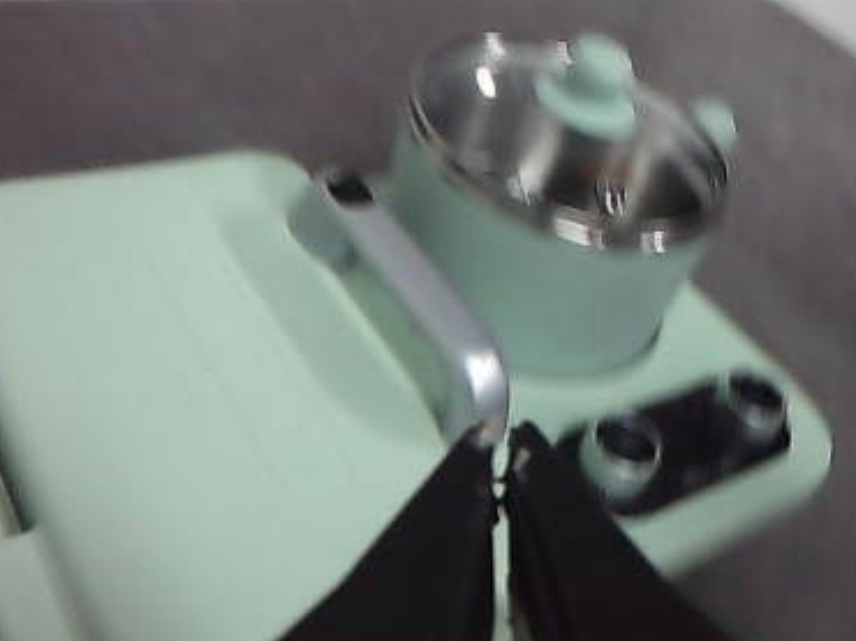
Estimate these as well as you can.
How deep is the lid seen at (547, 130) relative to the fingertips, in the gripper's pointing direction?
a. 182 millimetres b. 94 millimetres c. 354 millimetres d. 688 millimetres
c. 354 millimetres

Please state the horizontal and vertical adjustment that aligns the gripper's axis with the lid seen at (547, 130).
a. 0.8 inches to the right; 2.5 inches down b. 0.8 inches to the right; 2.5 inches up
a. 0.8 inches to the right; 2.5 inches down

